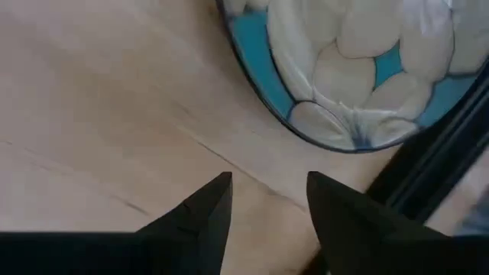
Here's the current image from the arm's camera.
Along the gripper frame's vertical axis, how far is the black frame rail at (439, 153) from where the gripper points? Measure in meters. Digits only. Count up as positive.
-0.039
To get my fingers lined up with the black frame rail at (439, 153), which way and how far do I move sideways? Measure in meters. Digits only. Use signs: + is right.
0.175
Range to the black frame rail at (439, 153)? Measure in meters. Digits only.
0.234
